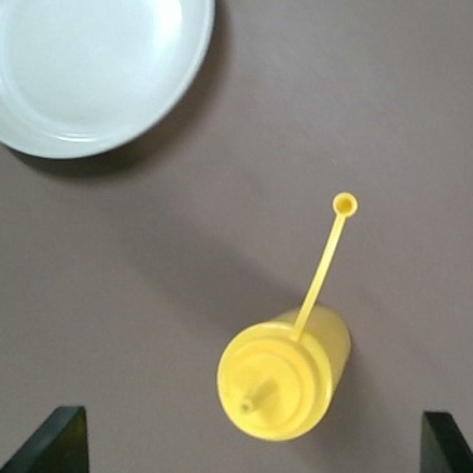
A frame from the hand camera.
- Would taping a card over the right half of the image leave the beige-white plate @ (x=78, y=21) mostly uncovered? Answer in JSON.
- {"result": "yes"}
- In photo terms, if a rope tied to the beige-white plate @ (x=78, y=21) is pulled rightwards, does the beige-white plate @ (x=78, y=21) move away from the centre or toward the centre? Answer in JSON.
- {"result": "toward the centre"}
